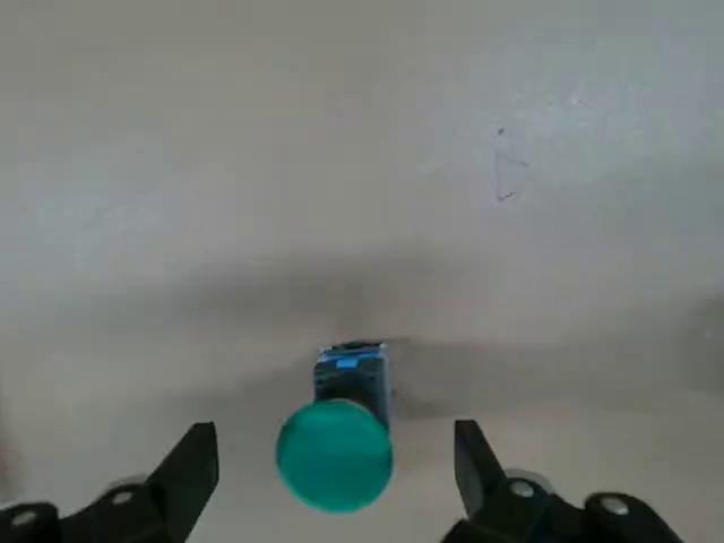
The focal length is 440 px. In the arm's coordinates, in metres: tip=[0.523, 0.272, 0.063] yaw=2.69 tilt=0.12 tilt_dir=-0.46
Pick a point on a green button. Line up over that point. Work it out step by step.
Green button: pixel (334, 451)
Going straight down, the gripper lands at: (339, 426)
Gap right in the picture ≈ 0.001 m
Gap up in the picture ≈ 0.000 m
Picture right, in the arm's axes = (cos(yaw), sin(yaw)) = (cos(2.69), sin(2.69)) = (-0.900, 0.436)
Picture up, in the arm's axes = (-sin(yaw), cos(yaw)) = (-0.436, -0.900)
Move = gap right × picture right + gap up × picture up = 0.001 × (-0.900, 0.436) + 0.000 × (-0.436, -0.900) = (-0.001, 0.000) m
Target = tip + move = (0.523, 0.272) + (-0.001, 0.000) = (0.522, 0.272) m
Distance to move = √((-0.001)² + 0.000²) = 0.001 m
Lined up to begin with (within 0.02 m)? 0.001 < 0.02, so yes
